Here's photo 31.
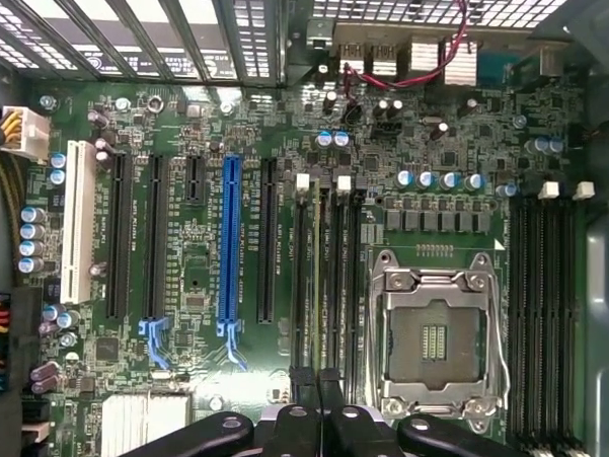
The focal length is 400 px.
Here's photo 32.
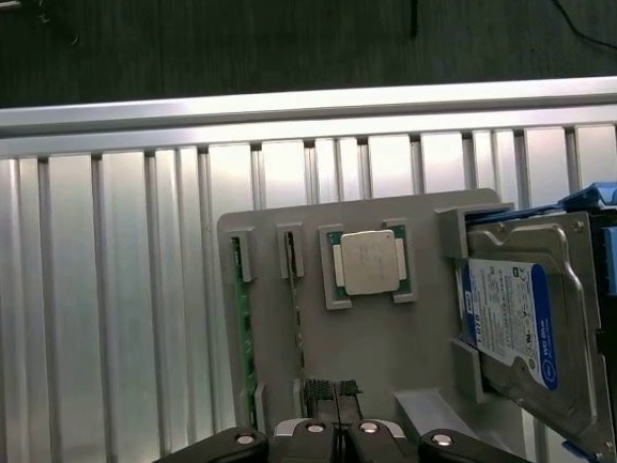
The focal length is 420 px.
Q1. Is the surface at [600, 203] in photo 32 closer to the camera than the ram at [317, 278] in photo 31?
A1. yes

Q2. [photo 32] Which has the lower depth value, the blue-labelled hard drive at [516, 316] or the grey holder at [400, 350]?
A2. the blue-labelled hard drive

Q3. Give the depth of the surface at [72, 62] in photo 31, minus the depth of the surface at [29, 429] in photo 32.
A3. -4.0 inches

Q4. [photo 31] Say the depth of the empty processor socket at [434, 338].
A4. about 8.9 inches

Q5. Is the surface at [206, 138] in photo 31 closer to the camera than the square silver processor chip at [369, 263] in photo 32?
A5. yes

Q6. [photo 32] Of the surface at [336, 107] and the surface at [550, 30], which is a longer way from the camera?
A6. the surface at [550, 30]

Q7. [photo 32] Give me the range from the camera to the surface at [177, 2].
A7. about 46.4 inches

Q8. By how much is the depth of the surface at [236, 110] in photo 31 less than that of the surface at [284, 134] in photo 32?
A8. 3.5 inches

